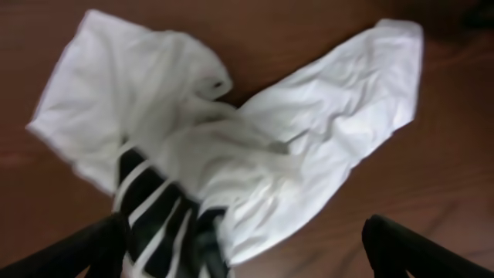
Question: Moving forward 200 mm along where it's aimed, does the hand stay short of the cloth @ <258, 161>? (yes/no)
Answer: No.

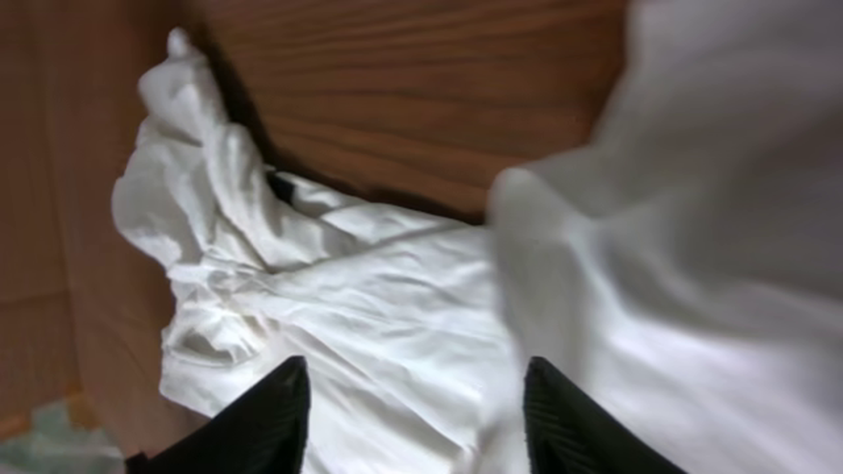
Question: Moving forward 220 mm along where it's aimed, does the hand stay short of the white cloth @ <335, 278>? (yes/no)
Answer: No.

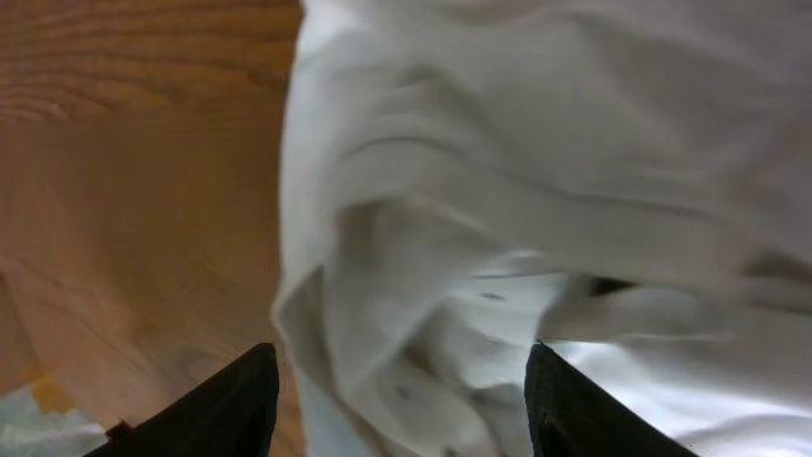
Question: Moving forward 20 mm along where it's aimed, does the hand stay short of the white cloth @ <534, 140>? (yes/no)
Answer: Yes.

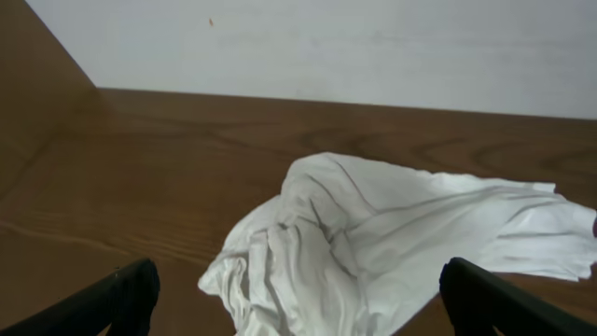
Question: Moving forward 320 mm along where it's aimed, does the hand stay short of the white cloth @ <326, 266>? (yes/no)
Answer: No.

